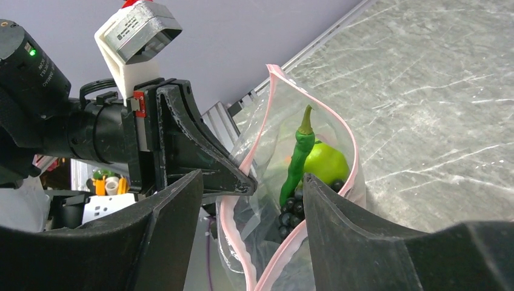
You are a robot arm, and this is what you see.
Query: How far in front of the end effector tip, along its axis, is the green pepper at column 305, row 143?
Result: 70mm
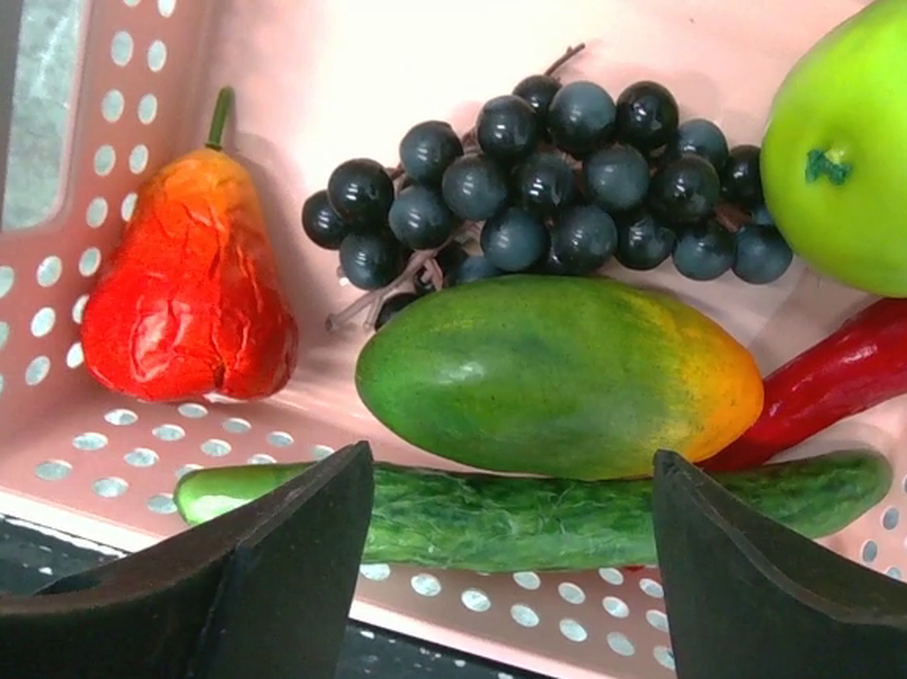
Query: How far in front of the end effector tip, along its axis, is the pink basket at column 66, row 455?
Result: 19mm
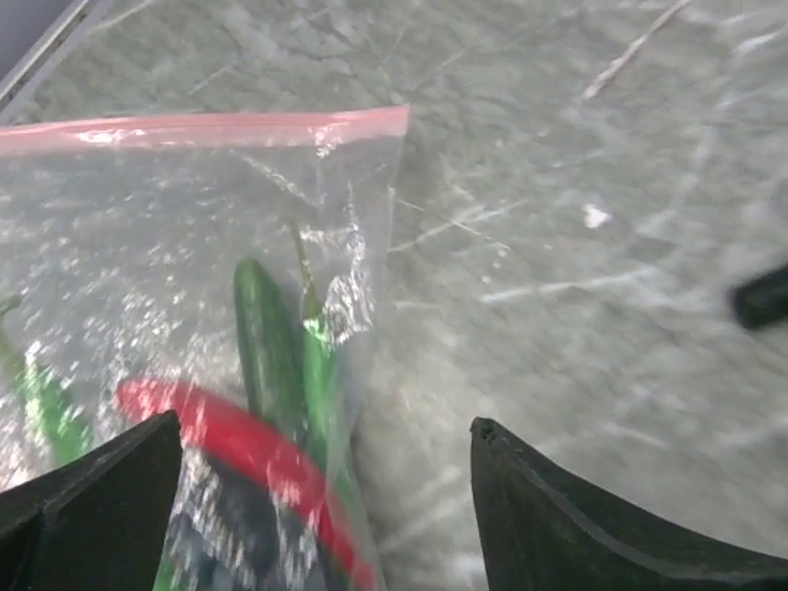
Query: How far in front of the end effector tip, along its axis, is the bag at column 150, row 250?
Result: 199mm
